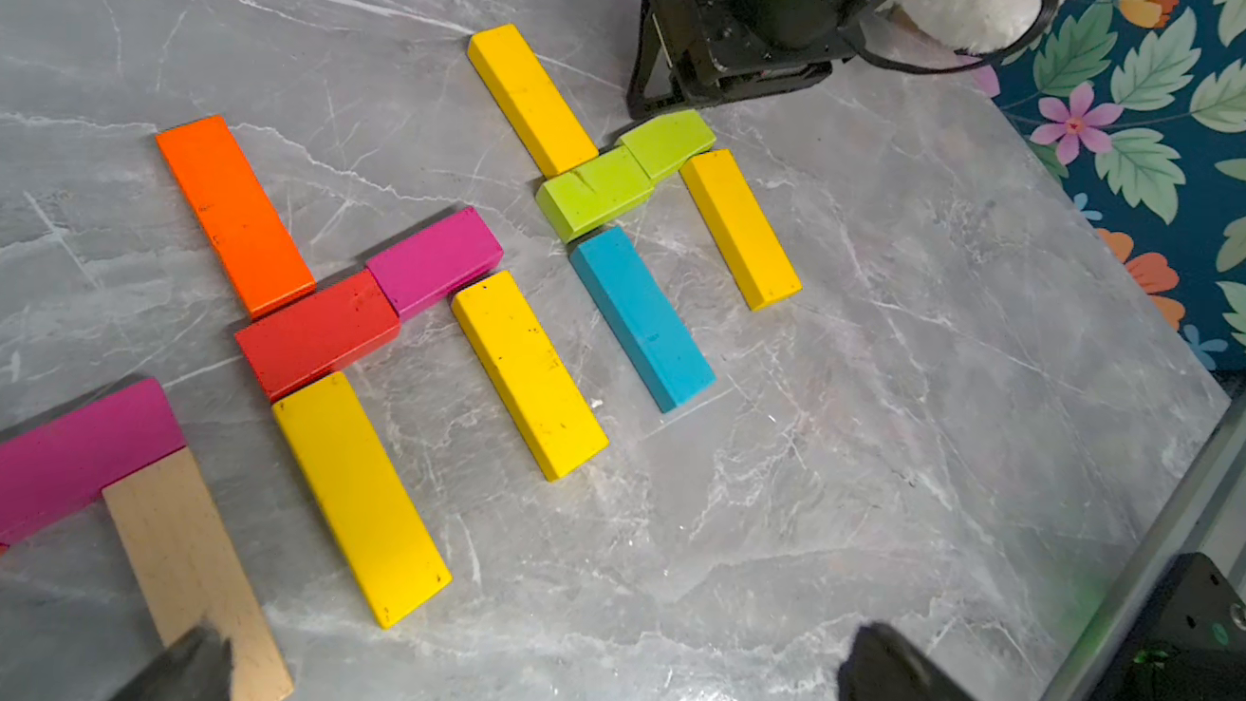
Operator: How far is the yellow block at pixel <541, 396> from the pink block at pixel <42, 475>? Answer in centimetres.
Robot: 18 centimetres
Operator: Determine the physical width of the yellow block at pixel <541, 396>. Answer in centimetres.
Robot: 3 centimetres
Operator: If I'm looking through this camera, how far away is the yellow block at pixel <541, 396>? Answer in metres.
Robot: 0.29 metres
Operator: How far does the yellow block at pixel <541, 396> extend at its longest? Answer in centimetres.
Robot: 9 centimetres
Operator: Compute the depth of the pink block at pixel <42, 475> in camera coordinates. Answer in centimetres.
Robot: 22 centimetres
